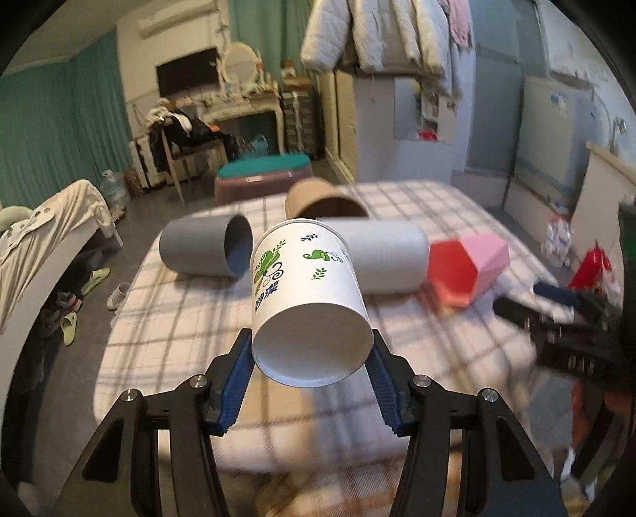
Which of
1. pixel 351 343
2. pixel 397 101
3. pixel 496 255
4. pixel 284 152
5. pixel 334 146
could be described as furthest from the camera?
pixel 284 152

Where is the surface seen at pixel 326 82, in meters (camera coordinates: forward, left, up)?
(1.582, -0.145, 1.574)

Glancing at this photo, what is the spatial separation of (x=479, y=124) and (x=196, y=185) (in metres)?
2.395

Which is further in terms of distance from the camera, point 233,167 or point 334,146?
point 334,146

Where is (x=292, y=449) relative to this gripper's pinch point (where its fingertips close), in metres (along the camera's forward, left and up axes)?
(0.007, 0.011, -0.088)

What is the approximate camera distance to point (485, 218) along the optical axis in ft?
1.105

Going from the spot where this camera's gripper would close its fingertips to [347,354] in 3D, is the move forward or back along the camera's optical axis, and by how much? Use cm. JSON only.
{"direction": "back", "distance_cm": 2.9}

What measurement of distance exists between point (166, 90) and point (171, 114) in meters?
1.184

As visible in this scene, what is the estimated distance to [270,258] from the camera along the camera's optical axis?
119mm

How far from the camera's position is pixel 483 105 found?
930 mm

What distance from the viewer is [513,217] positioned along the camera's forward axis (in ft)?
4.239

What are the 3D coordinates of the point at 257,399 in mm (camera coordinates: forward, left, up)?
(169, 40, -98)

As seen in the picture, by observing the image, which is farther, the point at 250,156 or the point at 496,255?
the point at 250,156

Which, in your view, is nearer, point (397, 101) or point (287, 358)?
point (287, 358)

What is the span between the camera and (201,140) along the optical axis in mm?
1454

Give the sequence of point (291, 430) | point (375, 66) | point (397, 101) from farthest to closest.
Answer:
point (397, 101)
point (375, 66)
point (291, 430)

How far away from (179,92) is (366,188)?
273.2cm

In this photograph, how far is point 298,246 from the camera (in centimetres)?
11.7

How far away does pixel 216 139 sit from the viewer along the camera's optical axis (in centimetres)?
147.4

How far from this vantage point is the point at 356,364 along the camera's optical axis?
104 mm

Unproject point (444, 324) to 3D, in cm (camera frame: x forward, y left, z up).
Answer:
(20.2, -12.8, -4.9)

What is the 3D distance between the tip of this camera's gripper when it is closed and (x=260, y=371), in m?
0.085

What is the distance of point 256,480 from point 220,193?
0.753 m

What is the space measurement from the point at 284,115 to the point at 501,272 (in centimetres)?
227.1

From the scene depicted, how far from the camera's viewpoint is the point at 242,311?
0.782ft

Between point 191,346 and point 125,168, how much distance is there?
343.5 centimetres

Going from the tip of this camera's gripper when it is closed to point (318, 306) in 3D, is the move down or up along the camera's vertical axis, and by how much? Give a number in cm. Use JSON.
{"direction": "up", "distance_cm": 2.2}
